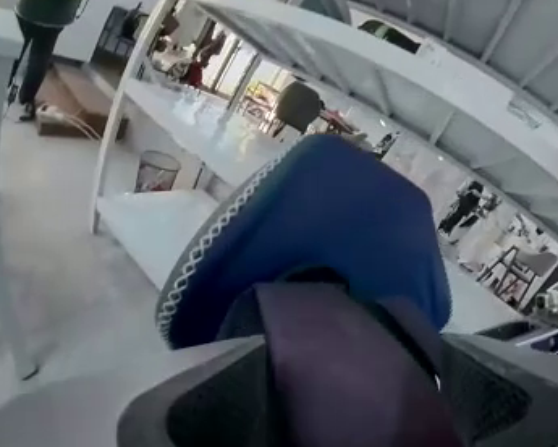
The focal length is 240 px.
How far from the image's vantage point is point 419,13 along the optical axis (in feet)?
2.24

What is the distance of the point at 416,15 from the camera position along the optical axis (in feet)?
2.32

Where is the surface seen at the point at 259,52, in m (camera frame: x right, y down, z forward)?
(-0.130, -0.788, 1.036)

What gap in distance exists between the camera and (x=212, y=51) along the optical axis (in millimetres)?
4075

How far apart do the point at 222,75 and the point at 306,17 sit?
217.02 inches

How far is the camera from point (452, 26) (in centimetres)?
61.7

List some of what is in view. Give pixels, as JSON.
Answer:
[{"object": "backpack", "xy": [335, 217]}, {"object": "dark strap", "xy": [358, 444]}]

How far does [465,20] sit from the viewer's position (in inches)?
21.11

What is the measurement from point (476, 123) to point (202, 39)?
492.7 centimetres

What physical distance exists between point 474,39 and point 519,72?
219 mm

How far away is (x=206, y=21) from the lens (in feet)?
11.89

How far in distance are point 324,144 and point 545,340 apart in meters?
0.39

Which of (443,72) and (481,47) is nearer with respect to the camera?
(443,72)

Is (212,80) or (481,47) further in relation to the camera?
(212,80)

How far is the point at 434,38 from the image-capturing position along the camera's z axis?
74.0cm

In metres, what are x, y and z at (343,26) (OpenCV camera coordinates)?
(0.105, -0.399, 0.403)

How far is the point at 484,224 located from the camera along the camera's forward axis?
2712 mm
